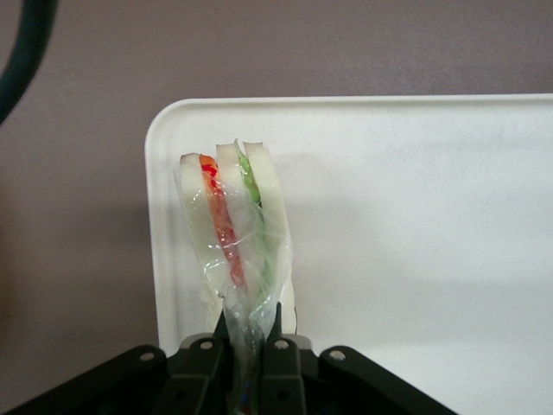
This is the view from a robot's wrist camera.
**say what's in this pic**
A black gripper is holding a plastic-wrapped sandwich over a white tray.

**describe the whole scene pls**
A black two-fingered gripper at the bottom is pinching the end of a clear wrapper with a sandwich in it, showing white bread with red and green filling. Behind it is a plain white tray that runs out of frame on the right, on a brownish-grey surface. A dark curved tube-like thing pokes in at the top left.

**The sandwich located at column 232, row 232 closer than the tray located at column 415, row 225?**
Yes

**Which is further off, the spot at pixel column 282, row 59 or the spot at pixel column 394, row 389?**
The spot at pixel column 282, row 59

**Give the depth of the spot at pixel column 85, row 175 relative to the camera. Don't use digits.**
Twenty-five centimetres

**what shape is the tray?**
Rectangular with rounded corners

